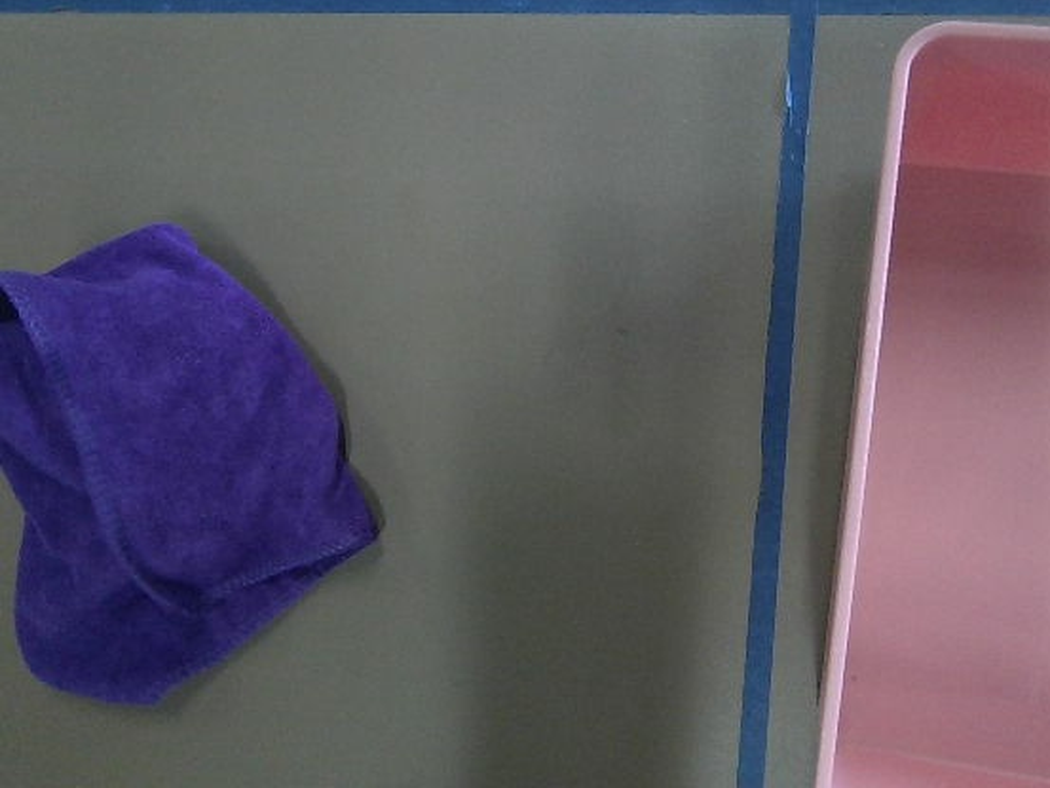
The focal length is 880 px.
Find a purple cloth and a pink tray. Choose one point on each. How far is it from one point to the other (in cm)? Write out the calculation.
Purple cloth: at (175, 466), depth ≈ 35.9 cm
Pink tray: at (1022, 618), depth ≈ 31.9 cm
Difference across the image ≈ 33.1 cm
Depth difference = 35.9 − 31.9 = 4.0 cm
Straight-line distance = √(difference across the image² + depth difference²) = √(33.1² + 4.0²) = 33.3 cm
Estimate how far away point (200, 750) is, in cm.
37.2
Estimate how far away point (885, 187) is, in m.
0.244
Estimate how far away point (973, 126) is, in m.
0.301
